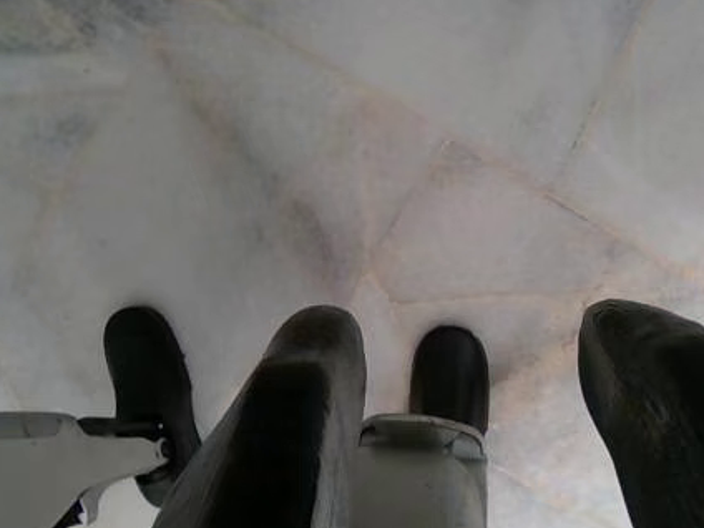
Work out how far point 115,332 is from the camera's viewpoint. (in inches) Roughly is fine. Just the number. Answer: 26
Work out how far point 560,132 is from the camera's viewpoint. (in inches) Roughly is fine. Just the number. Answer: 24
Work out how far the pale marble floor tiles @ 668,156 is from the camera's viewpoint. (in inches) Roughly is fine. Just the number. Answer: 24
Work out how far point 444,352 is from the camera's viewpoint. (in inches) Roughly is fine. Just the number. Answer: 24
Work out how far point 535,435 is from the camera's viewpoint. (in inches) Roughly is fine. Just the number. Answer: 24
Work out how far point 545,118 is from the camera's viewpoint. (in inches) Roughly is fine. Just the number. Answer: 24
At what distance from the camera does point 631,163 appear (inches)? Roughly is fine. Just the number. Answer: 24
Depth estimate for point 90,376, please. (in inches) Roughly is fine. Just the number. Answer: 27
